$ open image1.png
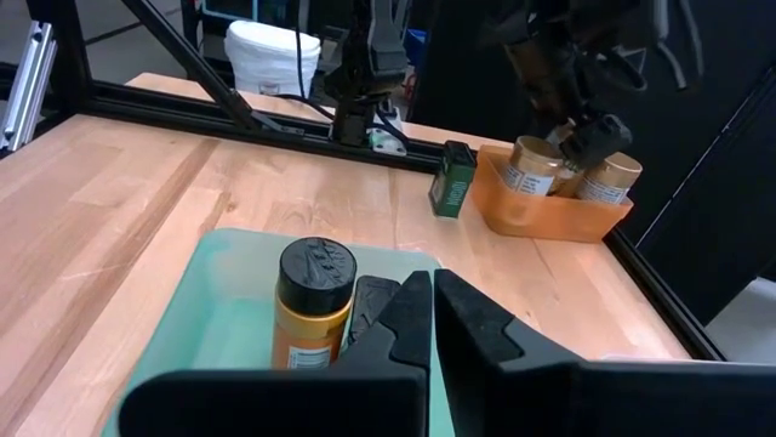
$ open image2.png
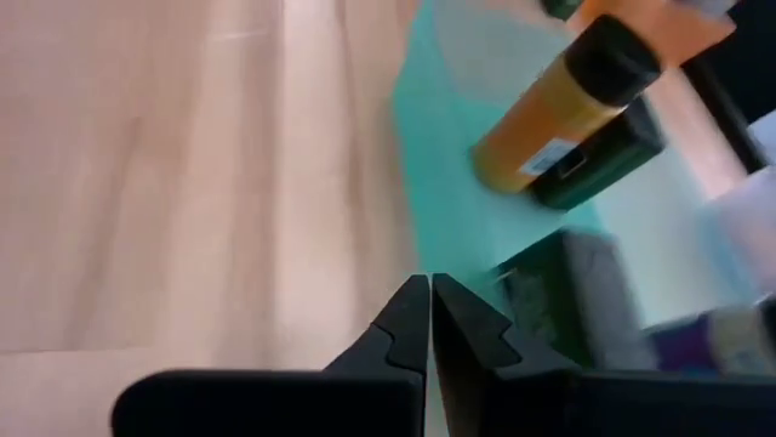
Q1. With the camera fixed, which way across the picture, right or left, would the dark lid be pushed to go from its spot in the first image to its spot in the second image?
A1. right

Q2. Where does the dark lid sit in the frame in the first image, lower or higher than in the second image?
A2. lower

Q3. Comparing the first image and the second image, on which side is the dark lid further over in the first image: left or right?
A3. left

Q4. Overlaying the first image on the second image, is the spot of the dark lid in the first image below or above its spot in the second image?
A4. below

